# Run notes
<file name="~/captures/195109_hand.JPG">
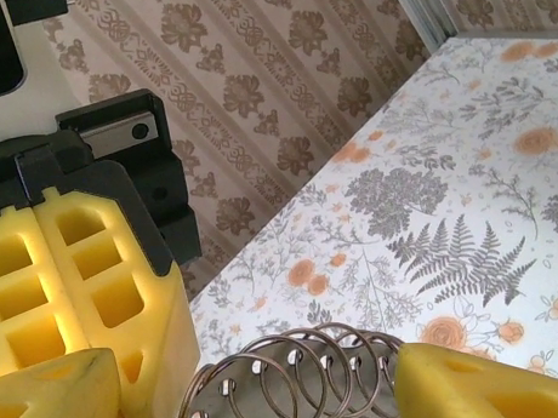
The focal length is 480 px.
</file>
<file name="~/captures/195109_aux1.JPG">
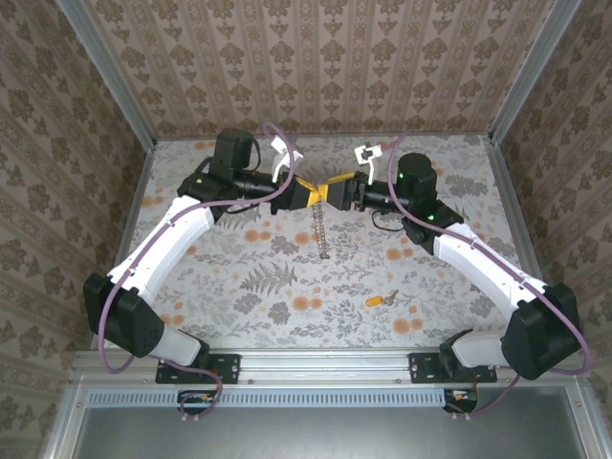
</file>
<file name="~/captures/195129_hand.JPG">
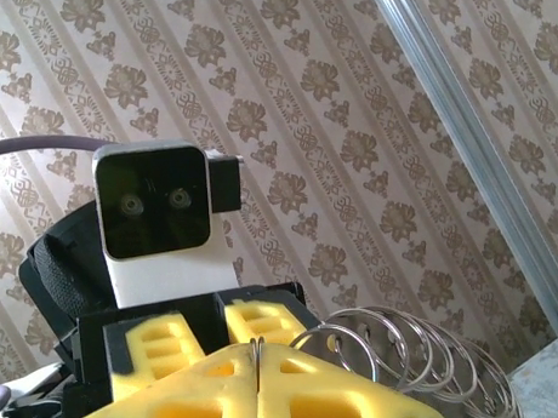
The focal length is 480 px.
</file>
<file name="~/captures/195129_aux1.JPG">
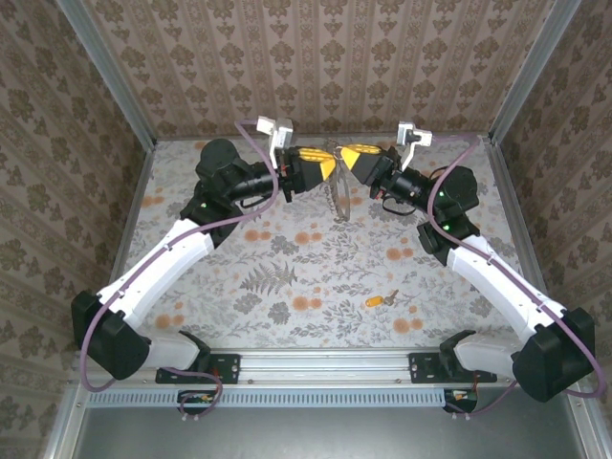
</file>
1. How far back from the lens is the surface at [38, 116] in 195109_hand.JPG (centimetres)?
13.8 centimeters.
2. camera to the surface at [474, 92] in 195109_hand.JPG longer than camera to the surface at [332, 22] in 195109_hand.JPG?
No.
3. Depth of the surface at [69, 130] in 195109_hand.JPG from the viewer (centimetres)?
13.7 centimeters.
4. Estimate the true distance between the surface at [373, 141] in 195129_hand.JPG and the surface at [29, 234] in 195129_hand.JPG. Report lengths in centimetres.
56.7 centimeters.
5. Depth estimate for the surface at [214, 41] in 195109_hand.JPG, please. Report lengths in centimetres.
68.0 centimeters.
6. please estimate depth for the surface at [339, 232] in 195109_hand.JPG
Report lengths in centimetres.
62.0 centimeters.
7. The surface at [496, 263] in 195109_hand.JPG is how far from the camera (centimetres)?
45.1 centimeters.
